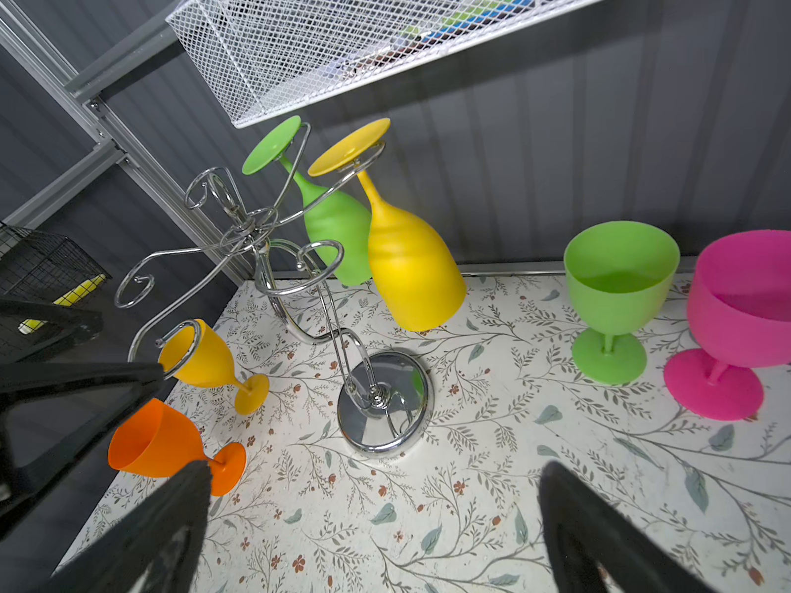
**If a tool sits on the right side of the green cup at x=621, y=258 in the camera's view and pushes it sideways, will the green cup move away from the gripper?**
no

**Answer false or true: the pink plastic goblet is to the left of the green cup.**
false

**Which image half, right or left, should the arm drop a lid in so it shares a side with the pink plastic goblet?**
right

